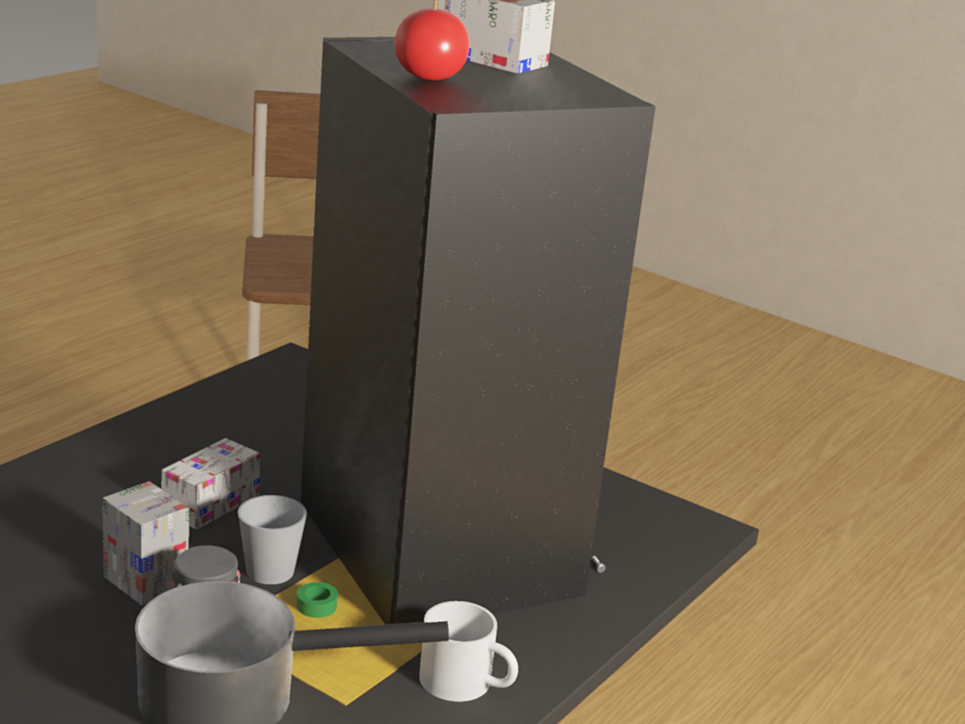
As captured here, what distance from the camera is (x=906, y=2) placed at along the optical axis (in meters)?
4.462

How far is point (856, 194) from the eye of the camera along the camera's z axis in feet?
15.536

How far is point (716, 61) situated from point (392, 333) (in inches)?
137.26

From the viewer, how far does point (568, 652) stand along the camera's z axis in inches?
70.17

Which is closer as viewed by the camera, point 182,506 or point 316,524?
point 182,506

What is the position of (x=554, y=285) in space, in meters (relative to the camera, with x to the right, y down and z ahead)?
(0.081, -0.085, 1.671)

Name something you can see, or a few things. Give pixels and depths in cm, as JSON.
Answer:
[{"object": "mug", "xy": [463, 660], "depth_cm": 165.6}, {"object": "pot", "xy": [232, 642], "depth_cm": 171.1}]

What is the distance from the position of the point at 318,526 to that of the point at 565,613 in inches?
14.13

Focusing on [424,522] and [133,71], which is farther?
[133,71]

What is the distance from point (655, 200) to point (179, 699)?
3.885m

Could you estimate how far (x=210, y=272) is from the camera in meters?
4.920

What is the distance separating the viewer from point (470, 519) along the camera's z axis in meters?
1.759

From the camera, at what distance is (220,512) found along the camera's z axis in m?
1.987

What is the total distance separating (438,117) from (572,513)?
1.826ft

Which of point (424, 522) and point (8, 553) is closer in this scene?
point (424, 522)

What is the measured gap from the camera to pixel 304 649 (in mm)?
1606

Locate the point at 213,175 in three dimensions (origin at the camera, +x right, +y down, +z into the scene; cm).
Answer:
(-105.4, -73.0, 583.1)

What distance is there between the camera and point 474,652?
165.5 cm
